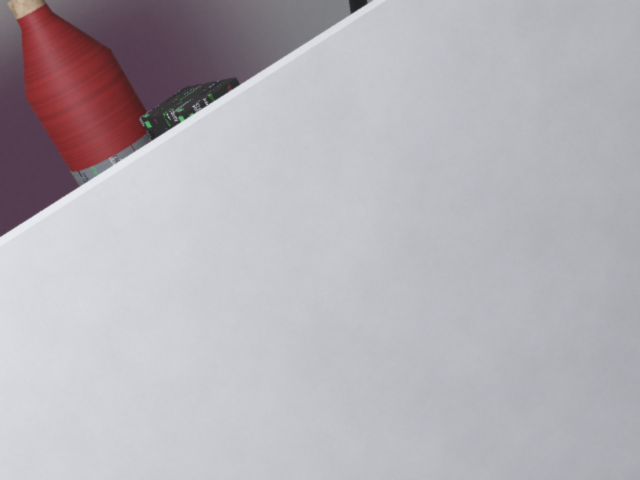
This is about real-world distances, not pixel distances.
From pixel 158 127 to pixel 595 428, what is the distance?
1.541ft

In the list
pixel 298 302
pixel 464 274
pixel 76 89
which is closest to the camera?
pixel 298 302

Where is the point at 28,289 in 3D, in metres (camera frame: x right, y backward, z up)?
(-0.157, -0.670, -0.027)

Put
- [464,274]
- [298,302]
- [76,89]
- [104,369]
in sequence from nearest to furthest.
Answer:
[104,369], [298,302], [464,274], [76,89]

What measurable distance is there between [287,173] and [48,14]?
1.500 feet

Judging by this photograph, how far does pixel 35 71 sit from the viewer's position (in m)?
1.09

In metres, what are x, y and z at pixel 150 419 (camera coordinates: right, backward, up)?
(-0.096, -0.709, -0.102)

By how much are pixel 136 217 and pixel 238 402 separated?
0.416 feet

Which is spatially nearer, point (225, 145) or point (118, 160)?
point (225, 145)

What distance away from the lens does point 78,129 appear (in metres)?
1.10

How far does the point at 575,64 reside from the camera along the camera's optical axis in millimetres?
807

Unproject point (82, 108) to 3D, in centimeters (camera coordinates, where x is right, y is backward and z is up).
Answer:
(-20.8, -109.0, 11.5)

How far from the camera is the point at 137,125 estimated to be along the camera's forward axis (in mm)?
1116

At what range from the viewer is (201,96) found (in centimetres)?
106.0

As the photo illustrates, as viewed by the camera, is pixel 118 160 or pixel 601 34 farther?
pixel 118 160

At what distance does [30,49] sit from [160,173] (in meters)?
0.45

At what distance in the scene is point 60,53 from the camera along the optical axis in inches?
42.74

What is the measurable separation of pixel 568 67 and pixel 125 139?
45.0 centimetres

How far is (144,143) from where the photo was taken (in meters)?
1.12

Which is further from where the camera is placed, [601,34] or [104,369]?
[601,34]

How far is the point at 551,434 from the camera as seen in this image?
2.731 feet

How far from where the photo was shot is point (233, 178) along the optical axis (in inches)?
28.11

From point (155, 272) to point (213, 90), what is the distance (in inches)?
15.21
